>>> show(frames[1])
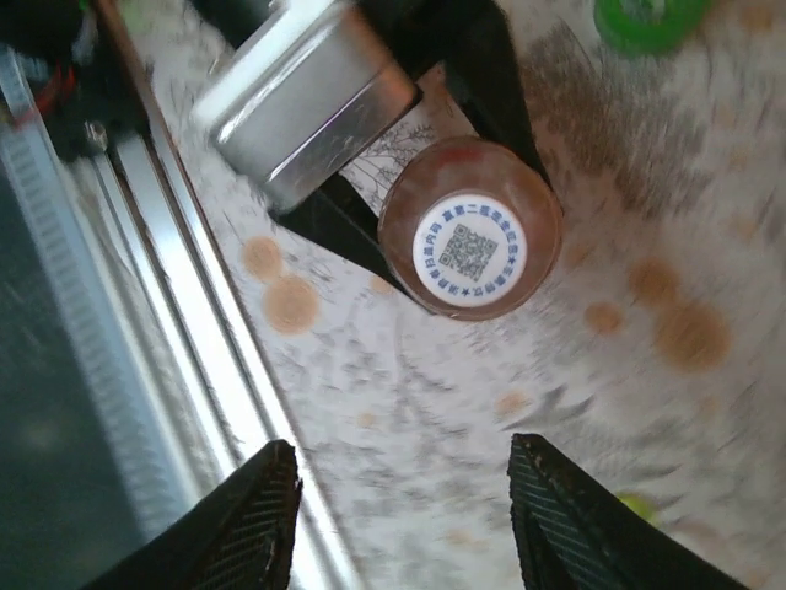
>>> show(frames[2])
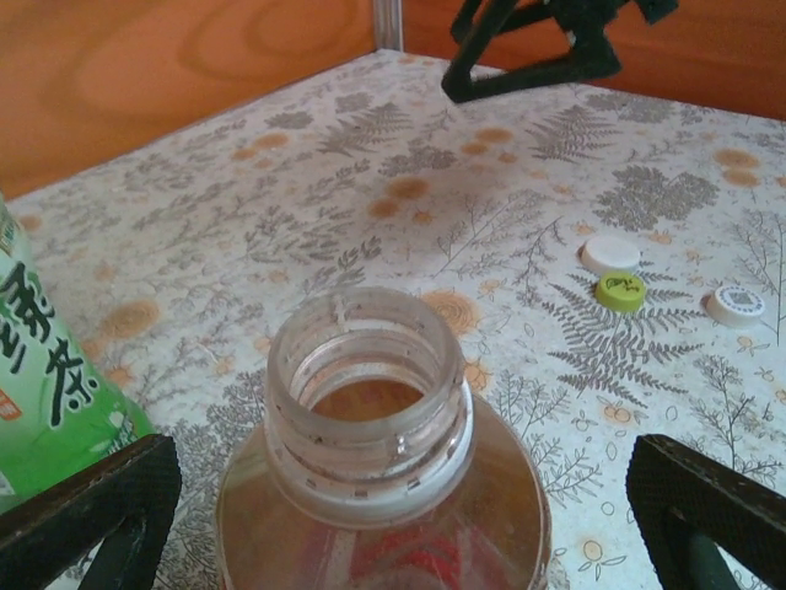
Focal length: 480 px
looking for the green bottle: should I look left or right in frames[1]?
right
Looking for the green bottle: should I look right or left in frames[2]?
left
